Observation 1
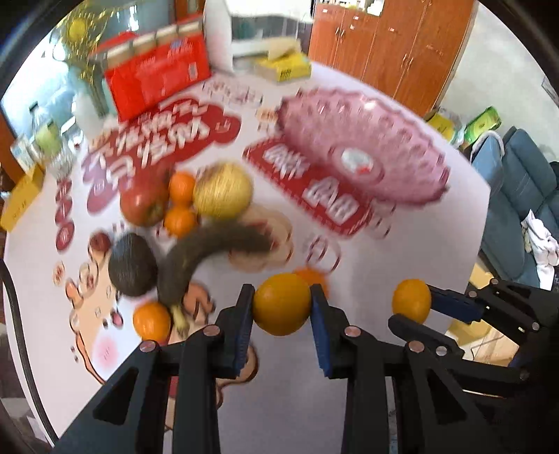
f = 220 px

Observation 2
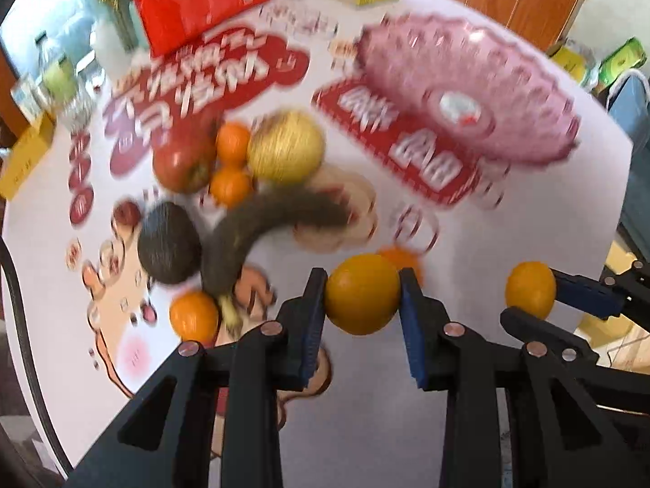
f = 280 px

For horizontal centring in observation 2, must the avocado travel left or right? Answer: right
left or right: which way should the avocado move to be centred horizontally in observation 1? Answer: right
